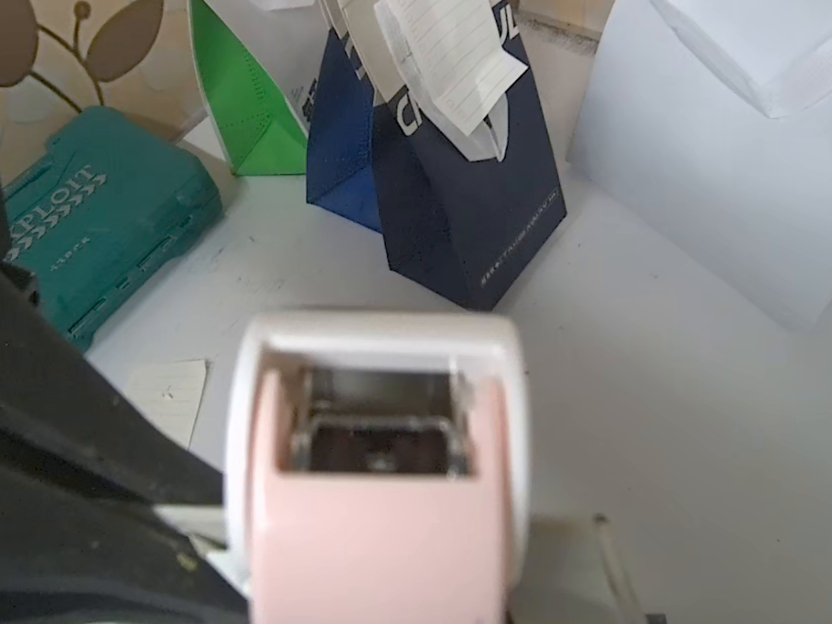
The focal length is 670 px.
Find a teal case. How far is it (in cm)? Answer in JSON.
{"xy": [118, 198], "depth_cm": 60.5}
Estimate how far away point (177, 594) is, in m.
0.106
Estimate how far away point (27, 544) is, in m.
0.101
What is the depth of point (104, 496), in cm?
11.6
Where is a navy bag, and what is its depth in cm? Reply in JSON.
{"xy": [464, 219], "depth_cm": 47.2}
